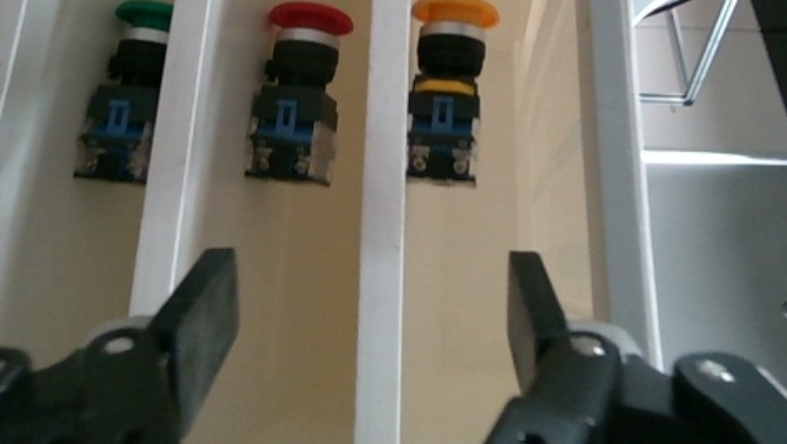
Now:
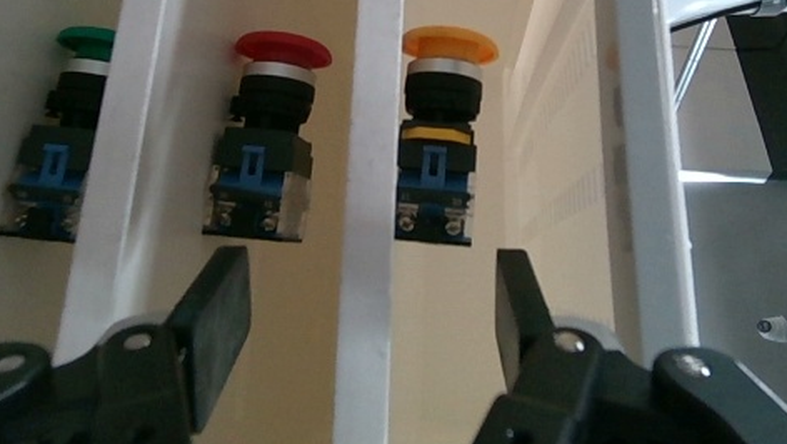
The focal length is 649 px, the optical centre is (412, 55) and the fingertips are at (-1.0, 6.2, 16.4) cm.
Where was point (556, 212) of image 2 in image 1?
[556, 164]
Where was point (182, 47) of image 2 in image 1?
[226, 19]
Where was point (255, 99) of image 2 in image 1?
[287, 61]
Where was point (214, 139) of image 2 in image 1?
[253, 96]
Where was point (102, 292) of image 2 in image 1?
[168, 233]
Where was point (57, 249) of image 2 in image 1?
[124, 189]
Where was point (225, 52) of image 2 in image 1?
[261, 21]
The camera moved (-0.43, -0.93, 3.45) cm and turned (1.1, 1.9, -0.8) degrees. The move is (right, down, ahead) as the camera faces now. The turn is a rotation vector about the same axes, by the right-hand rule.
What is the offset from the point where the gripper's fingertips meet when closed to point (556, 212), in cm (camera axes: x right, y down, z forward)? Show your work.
In image 1: (556, 164)
Lens distortion: small
Corrected for the turn = (556, 164) rotated by (-1.1, -1.9, 0.8) degrees = (532, 178)
Parallax in y = 178 − 212 = -34 px
Pixels from centre = 178 − 55 = 123 px
Depth = (focal length × move down − pixels from centre × move ahead) / parallax = (649 × (-0.93) − 123 × 3.45) / (-34) = (-603.57 − 424.35) / (-34) = -1027.92 / (-34) = 30.2 cm
Right of the camera = (x − centre x) × depth / focal length = (556 − 412) × 30.2 / 649 = 6.7 cm
Down from the camera = (y − centre y) × depth / focal length = (212 − 55) × 30.2 / 649 = 7.3 cm
From the fingertips = (right, down, depth) − fingertips = (6.7, 7.3, 30.2) − (-1.0, 6.2, 16.4) = (7.7, 1.1, 13.8) cm
Would the fingertips close on that exact spot? no
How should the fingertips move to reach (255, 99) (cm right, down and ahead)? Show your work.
In image 1: (287, 61)
Lens distortion: small
Corrected for the turn = (287, 61) rotated by (-1.1, -1.9, 0.8) degrees = (264, 72)
Parallax in y = 72 − 99 = -27 px
Pixels from centre = 72 − 55 = 17 px
Depth = (focal length × move down − pixels from centre × move ahead) / parallax = (649 × (-0.93) − 17 × 3.45) / (-27) = (-603.57 − 58.65) / (-27) = -662.22 / (-27) = 24.5 cm
Right of the camera = (x − centre x) × depth / focal length = (255 − 412) × 24.5 / 649 = -5.9 cm
Down from the camera = (y − centre y) × depth / focal length = (99 − 55) × 24.5 / 649 = 1.7 cm
From the fingertips = (right, down, depth) − fingertips = (-5.9, 1.7, 24.5) − (-1.0, 6.2, 16.4) = (-4.9, -4.5, 8.1) cm
Would the fingertips close on that exact spot? no
